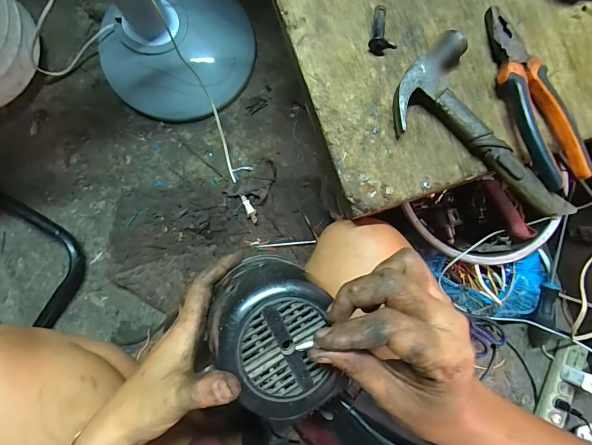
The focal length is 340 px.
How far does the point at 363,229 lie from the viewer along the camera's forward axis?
0.354 metres

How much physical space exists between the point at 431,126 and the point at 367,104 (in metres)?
0.069

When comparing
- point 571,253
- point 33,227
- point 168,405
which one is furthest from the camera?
point 33,227

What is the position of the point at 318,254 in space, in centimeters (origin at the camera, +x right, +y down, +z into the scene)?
(2.6, 3.6, 37.5)

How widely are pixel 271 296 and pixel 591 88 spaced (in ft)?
1.284

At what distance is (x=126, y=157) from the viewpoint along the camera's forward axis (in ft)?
2.200

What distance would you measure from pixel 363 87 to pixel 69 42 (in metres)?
0.657

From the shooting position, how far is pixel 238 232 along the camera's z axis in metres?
0.650

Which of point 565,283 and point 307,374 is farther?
point 565,283

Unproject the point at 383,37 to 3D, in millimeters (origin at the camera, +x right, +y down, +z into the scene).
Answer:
(87, -185, 333)

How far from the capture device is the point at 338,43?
34.3cm

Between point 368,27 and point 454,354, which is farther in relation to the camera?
point 368,27

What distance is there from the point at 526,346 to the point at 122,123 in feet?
2.932

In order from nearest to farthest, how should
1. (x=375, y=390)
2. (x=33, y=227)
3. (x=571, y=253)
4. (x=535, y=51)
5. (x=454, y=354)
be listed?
(x=454, y=354) → (x=375, y=390) → (x=535, y=51) → (x=571, y=253) → (x=33, y=227)

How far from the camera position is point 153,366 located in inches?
10.02

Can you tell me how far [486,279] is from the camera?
58.6 centimetres

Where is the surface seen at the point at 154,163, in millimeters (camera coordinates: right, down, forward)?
(-275, -116, 673)

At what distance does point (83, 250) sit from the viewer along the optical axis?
25.75 inches

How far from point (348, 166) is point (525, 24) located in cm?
24.1

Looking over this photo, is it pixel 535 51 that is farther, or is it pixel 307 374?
pixel 535 51

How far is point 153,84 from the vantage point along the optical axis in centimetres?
65.6

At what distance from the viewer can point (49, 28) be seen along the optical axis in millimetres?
683

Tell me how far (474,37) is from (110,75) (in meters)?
0.637
